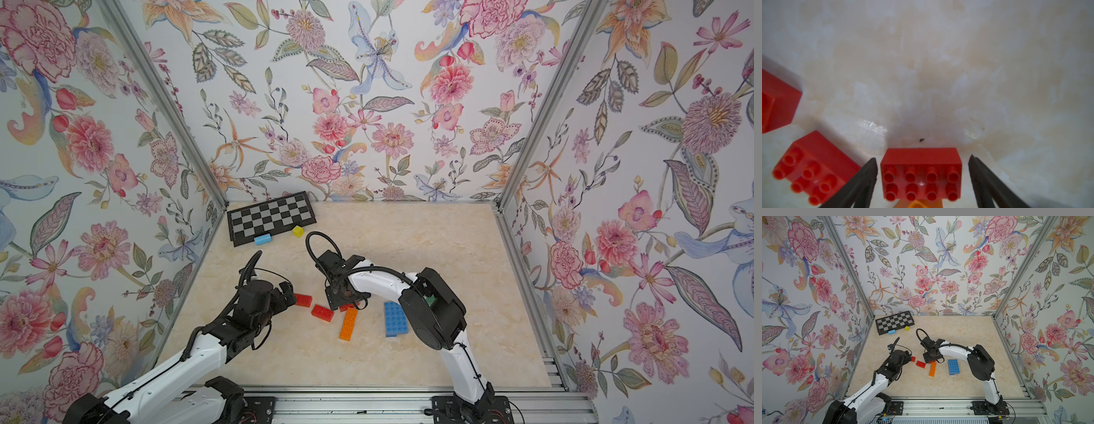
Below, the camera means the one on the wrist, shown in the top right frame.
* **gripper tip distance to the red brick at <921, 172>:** 0.007 metres
